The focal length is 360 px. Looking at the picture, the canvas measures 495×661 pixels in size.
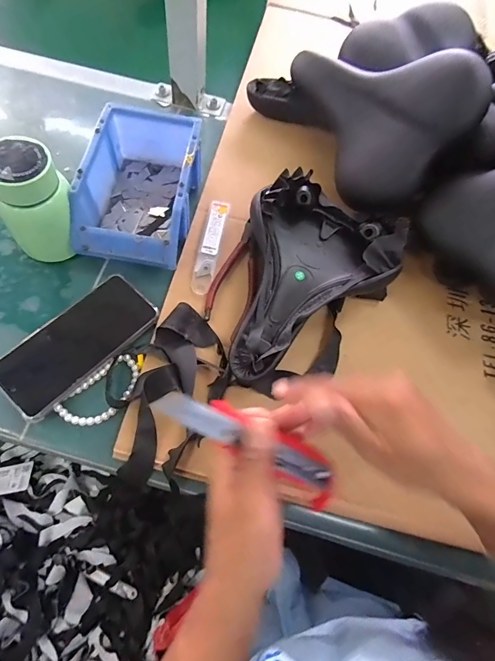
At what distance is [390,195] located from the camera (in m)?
0.431

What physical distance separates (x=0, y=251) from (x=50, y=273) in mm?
74

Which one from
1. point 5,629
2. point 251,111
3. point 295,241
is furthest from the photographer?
point 5,629

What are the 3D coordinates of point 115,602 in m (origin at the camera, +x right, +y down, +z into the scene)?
(-0.321, 0.654, 0.875)

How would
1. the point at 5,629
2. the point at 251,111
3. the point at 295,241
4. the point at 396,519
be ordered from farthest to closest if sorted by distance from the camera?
the point at 5,629, the point at 251,111, the point at 295,241, the point at 396,519

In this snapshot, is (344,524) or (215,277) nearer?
(344,524)

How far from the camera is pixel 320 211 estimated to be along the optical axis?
423 millimetres

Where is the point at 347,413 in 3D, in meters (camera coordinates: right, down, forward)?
(0.064, 0.053, 0.241)

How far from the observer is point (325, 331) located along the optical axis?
16.09 inches

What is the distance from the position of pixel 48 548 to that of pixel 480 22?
1470 mm

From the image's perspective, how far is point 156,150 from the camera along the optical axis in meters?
0.471

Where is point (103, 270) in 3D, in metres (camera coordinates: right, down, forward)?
(-0.171, -0.071, 0.415)

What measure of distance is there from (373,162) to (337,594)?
52.4 cm

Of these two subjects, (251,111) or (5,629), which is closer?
(251,111)

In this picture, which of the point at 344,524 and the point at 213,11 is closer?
the point at 344,524

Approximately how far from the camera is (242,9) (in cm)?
83.9

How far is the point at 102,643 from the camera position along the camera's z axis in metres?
0.833

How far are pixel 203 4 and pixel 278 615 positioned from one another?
0.723 m

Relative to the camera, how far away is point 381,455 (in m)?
0.241

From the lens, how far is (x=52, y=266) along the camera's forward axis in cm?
41.0

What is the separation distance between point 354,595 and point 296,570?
7.8 centimetres

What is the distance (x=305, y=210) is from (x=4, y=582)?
1.006m

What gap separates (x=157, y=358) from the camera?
0.369m
